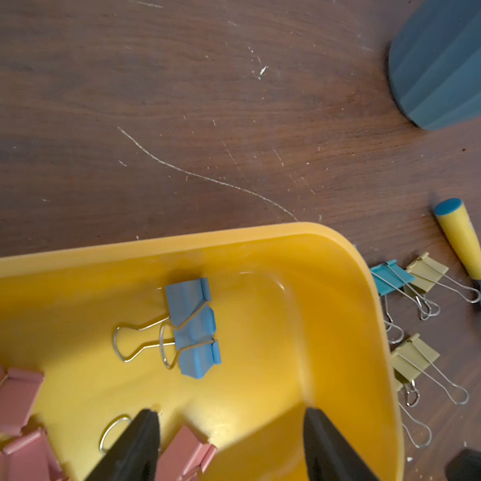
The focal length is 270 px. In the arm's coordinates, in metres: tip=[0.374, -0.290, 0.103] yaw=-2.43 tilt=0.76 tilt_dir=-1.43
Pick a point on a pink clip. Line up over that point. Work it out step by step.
Pink clip: pixel (186, 458)
Going straight down, the gripper lands at: (171, 370)
Gap right in the image ≈ 0.007 m
Gap up in the image ≈ -0.041 m
Image right, in the arm's axes = (cos(yaw), sin(yaw)) = (cos(-2.43), sin(-2.43)) = (-0.757, -0.653)
Image up, in the arm's axes = (-sin(yaw), cos(yaw)) = (0.653, -0.757)
Move = gap right × image right + gap up × image up = 0.007 × (-0.757, -0.653) + (-0.041) × (0.653, -0.757) = (-0.032, 0.026) m
New position = tip + move = (0.374, -0.290) + (-0.032, 0.026) = (0.342, -0.264) m
Distance to move = √((-0.032)² + 0.026²) = 0.041 m
Already lined up (within 0.02 m)? 0.041 ≥ 0.02, so no
